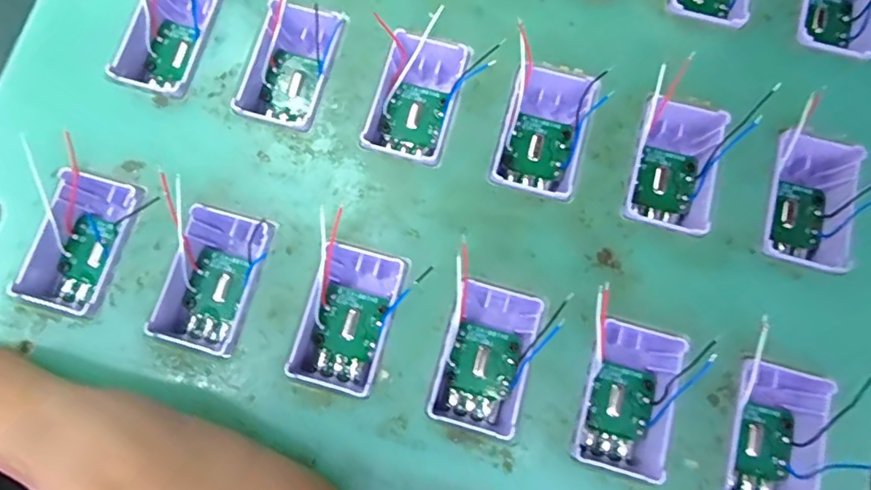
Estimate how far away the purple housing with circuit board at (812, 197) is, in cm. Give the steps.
Edge pixels: (825, 139), (806, 266)
True size ≈ 3.1 cm
Size in pixels = √((825 - 806)² + (266 - 139)²) = 128 px
Focal length ≈ 520 px
Distance from the camera = focal length × true size / size in pixels = 520 × 3.1 / 128 = 12.6 cm
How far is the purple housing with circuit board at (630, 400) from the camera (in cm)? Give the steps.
Edge pixels: (647, 327), (617, 472)
True size ≈ 3.3 cm
Size in pixels = √((647 - 617)² + (472 - 327)²) = 148 px
Distance from the camera = focal length × true size / size in pixels = 520 × 3.3 / 148 = 11.6 cm
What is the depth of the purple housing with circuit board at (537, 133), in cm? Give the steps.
Edge pixels: (561, 71), (528, 191)
True size ≈ 3.1 cm
Size in pixels = √((561 - 528)² + (191 - 71)²) = 124 px
Distance from the camera = focal length × true size / size in pixels = 520 × 3.1 / 124 = 13.0 cm
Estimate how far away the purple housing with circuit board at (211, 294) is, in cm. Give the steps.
Edge pixels: (233, 212), (185, 347)
True size ≈ 3.3 cm
Size in pixels = √((233 - 185)² + (347 - 212)²) = 143 px
Distance from the camera = focal length × true size / size in pixels = 520 × 3.3 / 143 = 12.0 cm
